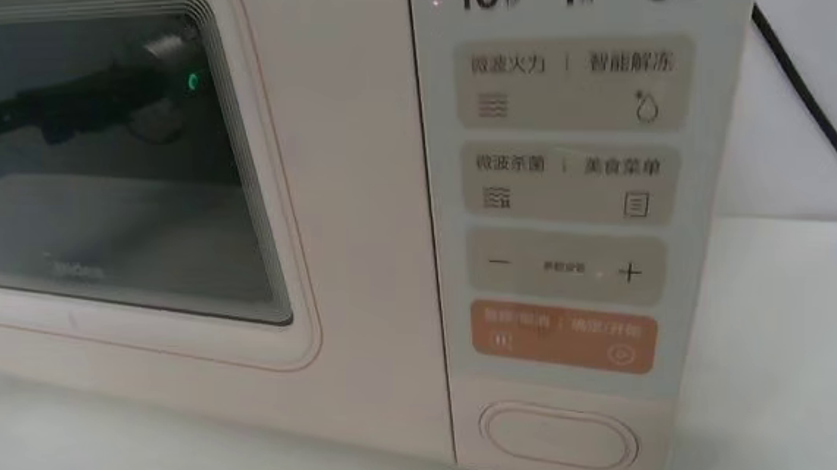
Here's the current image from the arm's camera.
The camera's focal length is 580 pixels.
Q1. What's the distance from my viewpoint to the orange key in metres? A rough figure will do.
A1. 0.19 metres

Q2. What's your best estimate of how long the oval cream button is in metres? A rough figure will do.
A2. 0.06 metres

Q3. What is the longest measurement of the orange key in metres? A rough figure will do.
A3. 0.06 metres

